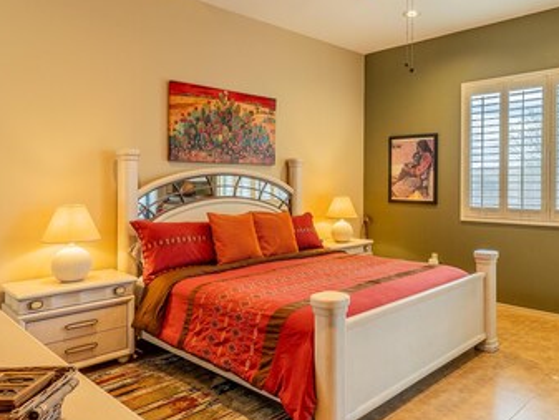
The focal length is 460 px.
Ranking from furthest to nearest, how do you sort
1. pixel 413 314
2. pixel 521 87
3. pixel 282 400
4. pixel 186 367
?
pixel 521 87, pixel 186 367, pixel 413 314, pixel 282 400

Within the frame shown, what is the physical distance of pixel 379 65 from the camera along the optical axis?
18.6 feet

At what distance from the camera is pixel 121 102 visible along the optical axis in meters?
3.87

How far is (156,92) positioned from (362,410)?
303cm

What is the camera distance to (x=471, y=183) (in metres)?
4.75

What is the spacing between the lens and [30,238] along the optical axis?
11.5 feet

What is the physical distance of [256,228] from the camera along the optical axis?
4.02 meters

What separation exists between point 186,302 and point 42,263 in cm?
126

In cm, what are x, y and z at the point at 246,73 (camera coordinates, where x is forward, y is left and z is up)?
(462, 30, 134)

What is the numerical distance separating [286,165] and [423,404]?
2.96 metres

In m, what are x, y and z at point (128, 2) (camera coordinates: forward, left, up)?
(3.86, 1.19, 1.67)

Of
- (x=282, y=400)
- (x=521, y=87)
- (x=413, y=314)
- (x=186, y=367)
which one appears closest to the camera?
(x=282, y=400)

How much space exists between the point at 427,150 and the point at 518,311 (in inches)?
78.4

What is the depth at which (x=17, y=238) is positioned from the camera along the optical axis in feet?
11.3

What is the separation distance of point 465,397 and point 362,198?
11.4ft

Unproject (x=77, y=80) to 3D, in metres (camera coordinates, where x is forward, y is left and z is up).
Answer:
(3.66, 1.50, 0.97)

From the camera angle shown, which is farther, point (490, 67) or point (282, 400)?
point (490, 67)

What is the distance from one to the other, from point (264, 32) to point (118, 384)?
3.49 meters

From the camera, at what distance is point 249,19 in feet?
15.2

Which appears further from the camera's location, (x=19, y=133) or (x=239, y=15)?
(x=239, y=15)

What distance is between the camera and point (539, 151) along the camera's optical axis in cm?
422

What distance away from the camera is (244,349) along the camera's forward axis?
8.37 ft

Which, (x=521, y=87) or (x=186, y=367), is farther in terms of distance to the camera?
(x=521, y=87)
